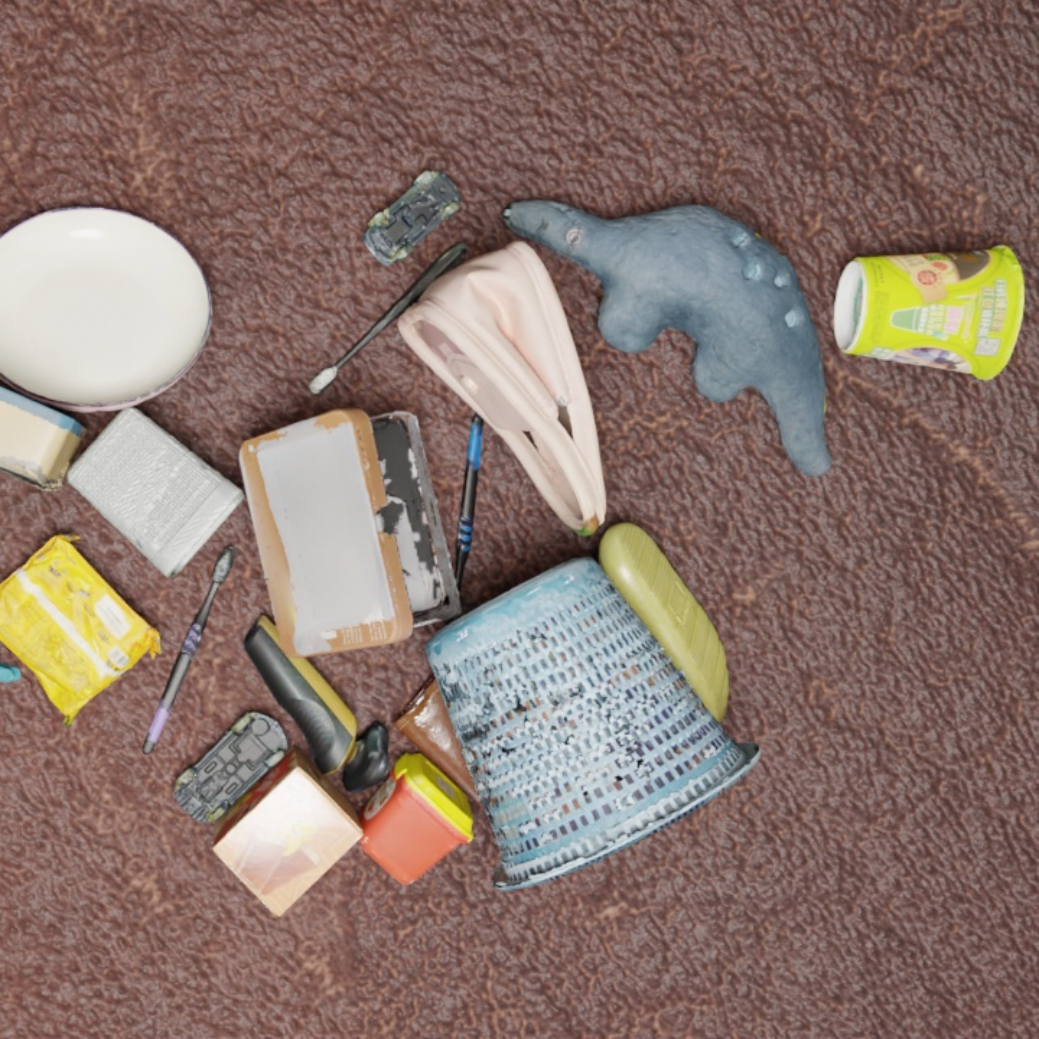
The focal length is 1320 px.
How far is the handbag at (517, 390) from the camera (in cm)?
103.9
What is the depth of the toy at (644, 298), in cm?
110.5
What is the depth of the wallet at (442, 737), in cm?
111.7
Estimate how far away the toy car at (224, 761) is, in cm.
109.9
